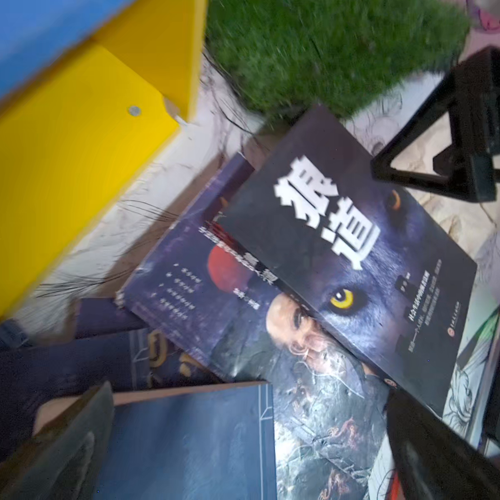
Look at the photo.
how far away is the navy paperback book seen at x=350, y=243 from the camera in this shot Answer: Around 23.1 centimetres.
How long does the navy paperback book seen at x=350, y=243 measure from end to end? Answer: around 21.3 centimetres
